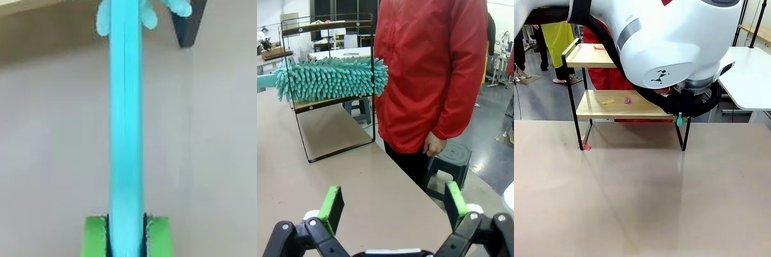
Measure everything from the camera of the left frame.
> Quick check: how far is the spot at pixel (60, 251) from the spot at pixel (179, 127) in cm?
The distance separating the spot at pixel (60, 251) and the spot at pixel (179, 127) is roughly 14.5cm.
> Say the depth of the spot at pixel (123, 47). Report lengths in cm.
By my estimate, the spot at pixel (123, 47) is 14.0cm from the camera.
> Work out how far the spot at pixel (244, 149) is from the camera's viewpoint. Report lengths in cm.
From the viewpoint of this photo, the spot at pixel (244, 149) is 38.5cm away.
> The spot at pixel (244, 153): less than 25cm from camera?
No
